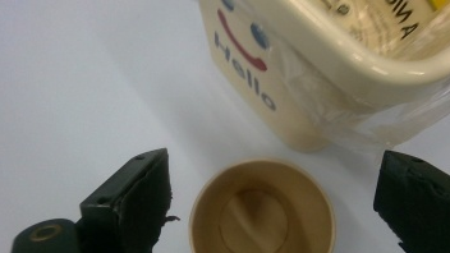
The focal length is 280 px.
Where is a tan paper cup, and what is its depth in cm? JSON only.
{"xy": [262, 221], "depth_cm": 21.9}
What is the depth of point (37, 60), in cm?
24.6
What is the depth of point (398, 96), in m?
0.098
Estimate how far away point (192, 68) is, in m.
0.249
